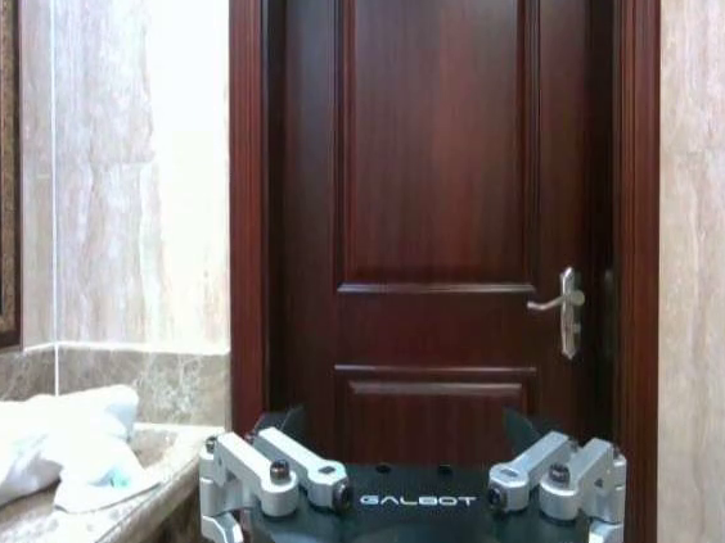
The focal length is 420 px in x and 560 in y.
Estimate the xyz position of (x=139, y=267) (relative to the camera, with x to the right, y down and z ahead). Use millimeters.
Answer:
(-470, -6, 906)

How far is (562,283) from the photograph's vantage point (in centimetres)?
89.1

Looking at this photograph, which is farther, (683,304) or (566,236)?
(566,236)

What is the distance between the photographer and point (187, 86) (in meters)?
0.91

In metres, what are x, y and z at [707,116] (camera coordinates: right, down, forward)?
(0.663, -0.225, 0.774)

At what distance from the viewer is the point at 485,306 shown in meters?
0.92

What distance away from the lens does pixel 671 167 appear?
77.8 cm

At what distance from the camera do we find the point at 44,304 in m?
0.90

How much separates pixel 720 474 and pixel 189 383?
1051mm

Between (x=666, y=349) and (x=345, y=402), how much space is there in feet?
2.16

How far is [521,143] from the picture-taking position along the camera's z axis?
2.973 ft

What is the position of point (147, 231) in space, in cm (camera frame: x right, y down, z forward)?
(-45.5, -6.3, 90.8)

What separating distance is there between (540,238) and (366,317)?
40.5 centimetres

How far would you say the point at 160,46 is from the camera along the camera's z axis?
92.4cm

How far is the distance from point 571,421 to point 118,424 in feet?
2.89

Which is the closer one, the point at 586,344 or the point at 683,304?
the point at 683,304

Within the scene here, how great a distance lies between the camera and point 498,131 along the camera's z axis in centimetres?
91.2

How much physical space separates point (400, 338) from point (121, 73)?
74.2 centimetres

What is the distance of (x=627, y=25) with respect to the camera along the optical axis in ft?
2.56

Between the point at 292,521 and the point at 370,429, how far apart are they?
84.6cm

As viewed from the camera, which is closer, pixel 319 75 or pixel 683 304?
pixel 683 304
